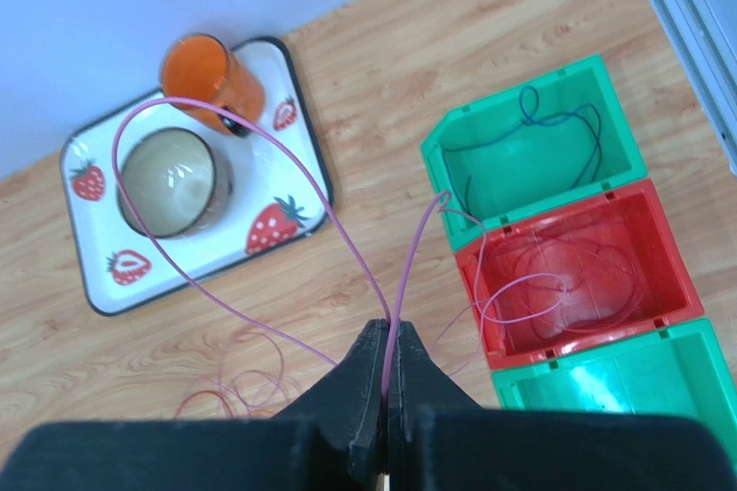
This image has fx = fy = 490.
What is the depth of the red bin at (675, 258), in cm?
41.1
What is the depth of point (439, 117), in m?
0.546
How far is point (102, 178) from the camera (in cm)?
65.4
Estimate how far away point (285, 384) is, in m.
0.556
